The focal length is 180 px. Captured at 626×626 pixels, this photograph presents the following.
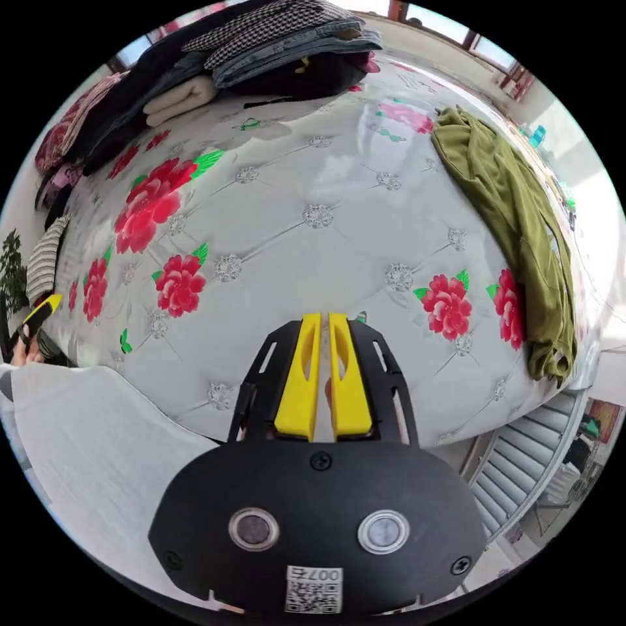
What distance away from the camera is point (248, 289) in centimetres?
16.6

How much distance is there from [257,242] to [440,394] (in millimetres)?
251

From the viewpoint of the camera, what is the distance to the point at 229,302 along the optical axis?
0.166 metres

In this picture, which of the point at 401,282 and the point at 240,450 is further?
the point at 401,282

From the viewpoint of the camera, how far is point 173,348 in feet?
0.536

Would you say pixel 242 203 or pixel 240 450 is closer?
pixel 240 450

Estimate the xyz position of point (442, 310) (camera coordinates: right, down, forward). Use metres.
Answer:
(0.137, -0.008, 0.167)

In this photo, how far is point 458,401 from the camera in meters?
0.161

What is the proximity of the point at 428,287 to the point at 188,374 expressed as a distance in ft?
0.886

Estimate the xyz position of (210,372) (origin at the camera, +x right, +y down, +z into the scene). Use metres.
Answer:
(-0.105, 0.054, 0.163)

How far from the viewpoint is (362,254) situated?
6.63 inches

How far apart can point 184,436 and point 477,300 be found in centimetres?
39.0

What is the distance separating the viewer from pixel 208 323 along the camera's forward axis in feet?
0.541

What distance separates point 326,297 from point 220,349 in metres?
0.114

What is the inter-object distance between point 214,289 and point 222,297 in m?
0.014

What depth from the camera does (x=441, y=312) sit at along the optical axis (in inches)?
6.58

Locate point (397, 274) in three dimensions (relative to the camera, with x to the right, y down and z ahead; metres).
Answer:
(0.083, -0.043, 0.168)

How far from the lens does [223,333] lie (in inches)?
6.47

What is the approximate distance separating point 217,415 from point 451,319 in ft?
0.887

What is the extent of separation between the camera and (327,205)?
0.170 meters
